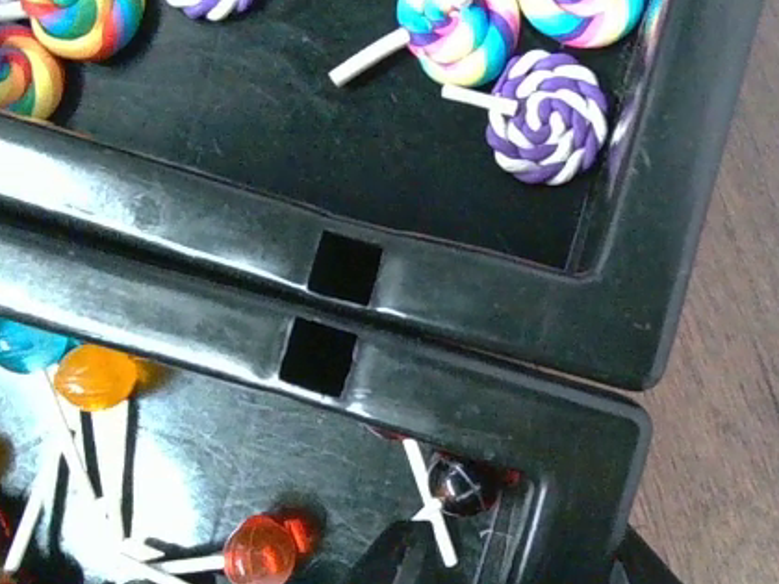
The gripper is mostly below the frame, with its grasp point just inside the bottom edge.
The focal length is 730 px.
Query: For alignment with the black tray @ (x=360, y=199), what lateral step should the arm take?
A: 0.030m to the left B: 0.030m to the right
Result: A
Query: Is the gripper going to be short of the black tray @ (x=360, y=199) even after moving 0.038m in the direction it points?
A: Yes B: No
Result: A
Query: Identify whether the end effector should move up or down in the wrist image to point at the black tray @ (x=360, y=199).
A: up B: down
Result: A
